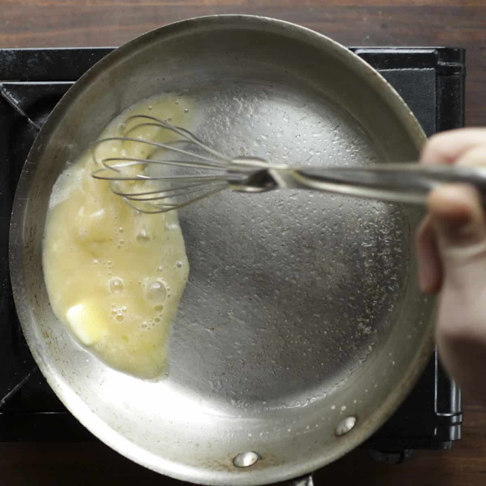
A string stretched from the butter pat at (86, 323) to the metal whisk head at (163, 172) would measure 10 cm.
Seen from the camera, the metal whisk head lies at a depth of 48 cm.
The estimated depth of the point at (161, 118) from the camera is 48 cm.
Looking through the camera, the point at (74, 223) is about 47 cm away.
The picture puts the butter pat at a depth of 47 cm.
